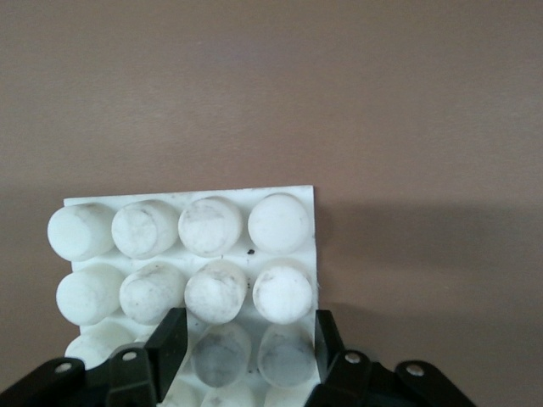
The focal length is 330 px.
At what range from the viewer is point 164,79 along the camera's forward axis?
161mm

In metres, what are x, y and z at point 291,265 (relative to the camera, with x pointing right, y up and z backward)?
(0.008, -0.027, -0.146)

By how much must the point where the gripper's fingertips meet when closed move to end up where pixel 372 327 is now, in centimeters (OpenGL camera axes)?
(6.1, -0.2, 0.0)

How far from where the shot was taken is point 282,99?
0.516 ft

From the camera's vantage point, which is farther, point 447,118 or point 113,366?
point 447,118

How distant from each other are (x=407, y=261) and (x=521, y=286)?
0.180 ft

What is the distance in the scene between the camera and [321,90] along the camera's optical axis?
0.155m

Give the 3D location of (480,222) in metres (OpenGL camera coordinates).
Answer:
(0.098, -0.008, -0.155)

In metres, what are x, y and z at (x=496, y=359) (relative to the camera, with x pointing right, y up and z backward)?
(0.110, -0.077, -0.160)

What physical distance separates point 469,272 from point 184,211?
138mm

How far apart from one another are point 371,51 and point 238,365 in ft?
0.514

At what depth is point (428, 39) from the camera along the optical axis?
0.149 metres

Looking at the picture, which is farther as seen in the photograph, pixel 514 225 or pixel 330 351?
pixel 514 225

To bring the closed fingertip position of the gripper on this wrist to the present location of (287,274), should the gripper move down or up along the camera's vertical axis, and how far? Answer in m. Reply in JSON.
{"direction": "up", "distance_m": 0.030}

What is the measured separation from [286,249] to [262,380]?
70 mm

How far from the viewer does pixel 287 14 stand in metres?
0.153

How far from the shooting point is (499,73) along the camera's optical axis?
148 mm

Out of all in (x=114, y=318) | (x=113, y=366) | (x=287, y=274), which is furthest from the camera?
(x=114, y=318)

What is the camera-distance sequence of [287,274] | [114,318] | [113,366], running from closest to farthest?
[113,366]
[287,274]
[114,318]

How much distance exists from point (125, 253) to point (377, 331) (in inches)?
5.03

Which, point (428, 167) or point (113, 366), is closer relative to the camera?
point (113, 366)

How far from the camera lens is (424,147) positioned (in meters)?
0.154

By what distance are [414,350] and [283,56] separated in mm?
158

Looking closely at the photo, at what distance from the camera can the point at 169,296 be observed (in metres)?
0.152

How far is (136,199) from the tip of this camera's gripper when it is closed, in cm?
8.6

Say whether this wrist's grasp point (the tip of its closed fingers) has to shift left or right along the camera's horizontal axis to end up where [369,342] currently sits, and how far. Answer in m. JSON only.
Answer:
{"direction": "right", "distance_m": 0.059}

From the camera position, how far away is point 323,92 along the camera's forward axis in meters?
0.155
